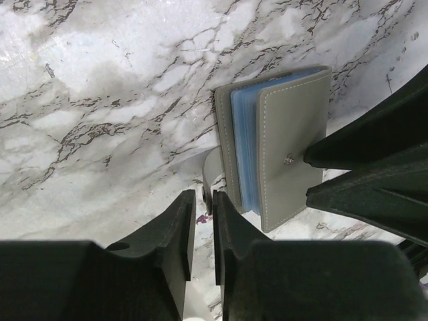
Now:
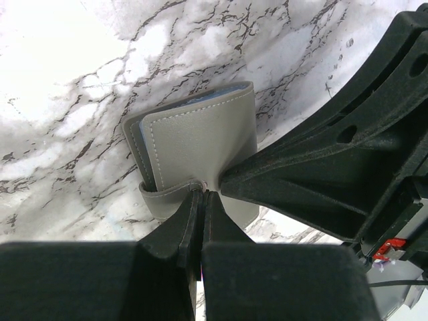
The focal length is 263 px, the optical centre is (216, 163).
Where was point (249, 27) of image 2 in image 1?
[322, 11]
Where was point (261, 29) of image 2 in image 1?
[333, 15]
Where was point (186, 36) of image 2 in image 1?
[268, 15]
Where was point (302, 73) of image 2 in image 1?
[365, 62]
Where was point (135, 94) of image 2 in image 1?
[219, 62]
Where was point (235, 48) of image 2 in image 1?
[308, 30]
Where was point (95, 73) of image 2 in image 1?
[192, 39]
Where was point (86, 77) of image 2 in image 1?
[184, 42]
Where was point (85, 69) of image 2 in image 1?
[185, 34]
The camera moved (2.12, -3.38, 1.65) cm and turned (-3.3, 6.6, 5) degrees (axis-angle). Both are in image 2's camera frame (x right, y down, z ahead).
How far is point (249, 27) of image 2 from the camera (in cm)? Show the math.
Match in image 1: (322, 11)
Lens distortion: small
With the camera's turn undone = (322, 11) rotated by (3.3, -6.6, -5) degrees = (277, -11)
Parallax in y = -11 − 27 = -38 px
Pixels from centre = -11 − 163 = -174 px
Depth = (focal length × move down − pixels from centre × move ahead) ÷ parallax = (263 × (-3.38) − (-174) × 1.65) ÷ (-38) = (-888.94 − (-287.1)) ÷ (-38) = -601.84 ÷ (-38) = 15.8 cm
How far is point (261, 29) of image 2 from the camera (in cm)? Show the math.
Match in image 1: (333, 15)
Lens distortion: small
With the camera's turn undone = (333, 15) rotated by (3.3, -6.6, -5) degrees = (288, -7)
Parallax in y = -7 − 29 = -36 px
Pixels from centre = -7 − 163 = -170 px
Depth = (focal length × move down − pixels from centre × move ahead) ÷ parallax = (263 × (-3.38) − (-170) × 1.65) ÷ (-36) = (-888.94 − (-280.5)) ÷ (-36) = -608.44 ÷ (-36) = 16.9 cm
